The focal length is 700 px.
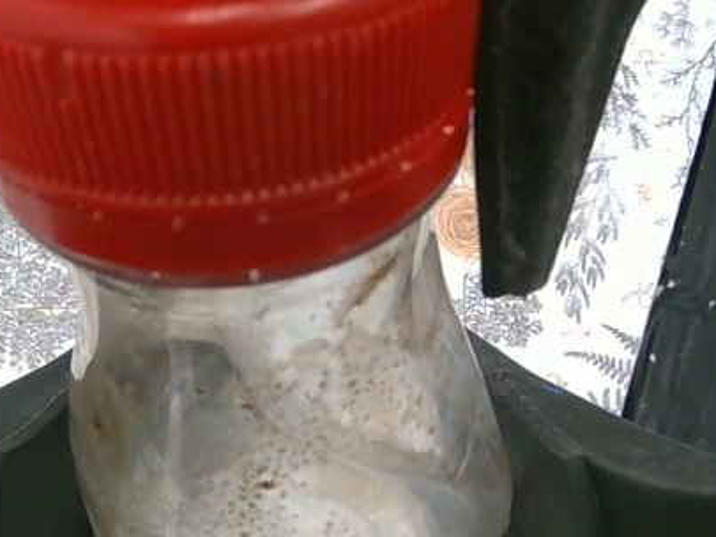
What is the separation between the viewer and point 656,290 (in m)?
0.389

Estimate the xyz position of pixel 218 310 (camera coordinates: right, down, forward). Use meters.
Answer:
(-0.013, 0.004, 0.063)

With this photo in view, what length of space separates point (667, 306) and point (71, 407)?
36.4cm

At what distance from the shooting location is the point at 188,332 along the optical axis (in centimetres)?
6.7

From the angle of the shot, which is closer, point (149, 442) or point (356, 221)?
point (356, 221)

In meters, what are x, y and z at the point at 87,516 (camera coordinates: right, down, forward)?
(-0.038, 0.035, 0.096)

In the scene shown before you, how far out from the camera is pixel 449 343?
88mm

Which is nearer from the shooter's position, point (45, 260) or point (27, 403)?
point (27, 403)

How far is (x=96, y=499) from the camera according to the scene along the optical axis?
0.285ft

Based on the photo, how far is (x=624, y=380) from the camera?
1.202ft

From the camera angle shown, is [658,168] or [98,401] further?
[658,168]

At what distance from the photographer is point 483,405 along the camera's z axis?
96mm

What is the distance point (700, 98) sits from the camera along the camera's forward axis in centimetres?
43.7

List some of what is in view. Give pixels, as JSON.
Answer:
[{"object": "clear bottle", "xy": [278, 461]}]

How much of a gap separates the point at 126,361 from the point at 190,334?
0.012 metres

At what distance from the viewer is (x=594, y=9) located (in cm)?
4.9
